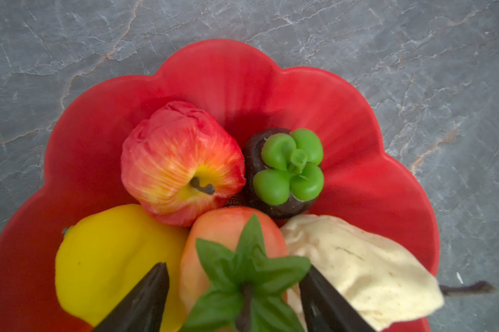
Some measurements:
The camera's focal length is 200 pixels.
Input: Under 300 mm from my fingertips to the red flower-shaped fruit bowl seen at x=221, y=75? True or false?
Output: True
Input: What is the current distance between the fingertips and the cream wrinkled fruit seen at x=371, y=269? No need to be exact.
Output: 69 mm
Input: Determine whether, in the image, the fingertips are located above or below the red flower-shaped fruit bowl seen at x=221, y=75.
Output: Below
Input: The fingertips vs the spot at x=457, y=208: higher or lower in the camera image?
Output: Lower
